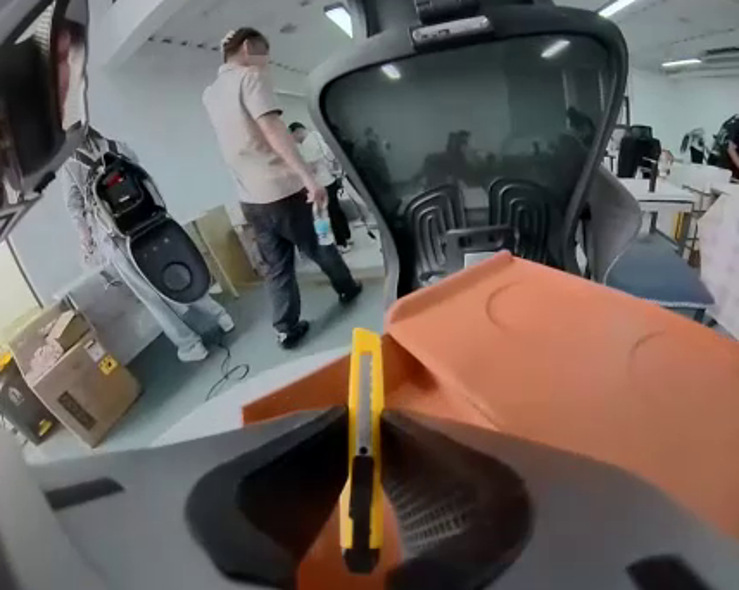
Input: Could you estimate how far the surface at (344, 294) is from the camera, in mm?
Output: 1911 millimetres
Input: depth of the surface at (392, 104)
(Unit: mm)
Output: 351 millimetres
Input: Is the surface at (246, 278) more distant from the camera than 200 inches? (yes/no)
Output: No
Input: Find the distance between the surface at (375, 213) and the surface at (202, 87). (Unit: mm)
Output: 3327 millimetres
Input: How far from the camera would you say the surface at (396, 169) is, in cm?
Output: 45.5 centimetres
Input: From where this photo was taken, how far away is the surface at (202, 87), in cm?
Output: 216.9 centimetres
